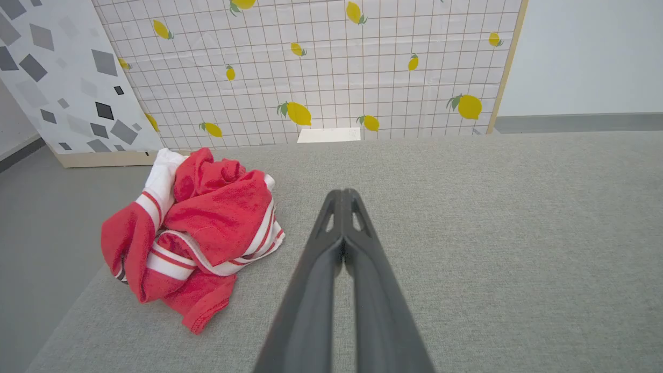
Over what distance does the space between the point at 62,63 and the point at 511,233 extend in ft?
4.442

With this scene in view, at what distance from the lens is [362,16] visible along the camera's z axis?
726 mm

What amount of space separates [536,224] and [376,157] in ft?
0.685

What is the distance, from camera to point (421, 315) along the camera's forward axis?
0.673 ft

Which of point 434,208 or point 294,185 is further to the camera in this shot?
point 294,185

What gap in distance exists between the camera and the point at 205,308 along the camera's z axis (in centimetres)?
21.0

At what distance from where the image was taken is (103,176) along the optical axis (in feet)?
3.711

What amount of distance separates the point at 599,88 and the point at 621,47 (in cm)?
15.7

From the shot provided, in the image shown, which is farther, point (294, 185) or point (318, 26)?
point (318, 26)

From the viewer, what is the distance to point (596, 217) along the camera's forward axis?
10.20 inches

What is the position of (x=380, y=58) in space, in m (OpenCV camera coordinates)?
(0.154, -0.397, 0.795)

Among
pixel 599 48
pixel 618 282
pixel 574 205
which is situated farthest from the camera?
pixel 599 48

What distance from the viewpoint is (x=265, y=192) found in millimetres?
236

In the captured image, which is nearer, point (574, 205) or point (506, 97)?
point (574, 205)

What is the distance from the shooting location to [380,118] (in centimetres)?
92.2

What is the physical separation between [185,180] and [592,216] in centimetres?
41.2

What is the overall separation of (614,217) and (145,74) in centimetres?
118.6

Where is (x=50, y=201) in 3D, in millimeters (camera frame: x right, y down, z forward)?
(-1163, 62, 1035)

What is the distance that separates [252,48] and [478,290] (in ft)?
2.824

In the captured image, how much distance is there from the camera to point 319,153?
1.359 feet

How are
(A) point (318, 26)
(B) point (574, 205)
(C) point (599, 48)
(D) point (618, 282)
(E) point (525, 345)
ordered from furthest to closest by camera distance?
1. (C) point (599, 48)
2. (A) point (318, 26)
3. (B) point (574, 205)
4. (D) point (618, 282)
5. (E) point (525, 345)

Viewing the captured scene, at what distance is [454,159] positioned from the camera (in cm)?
36.6

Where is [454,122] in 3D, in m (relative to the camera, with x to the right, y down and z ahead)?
(0.435, -0.229, 0.913)
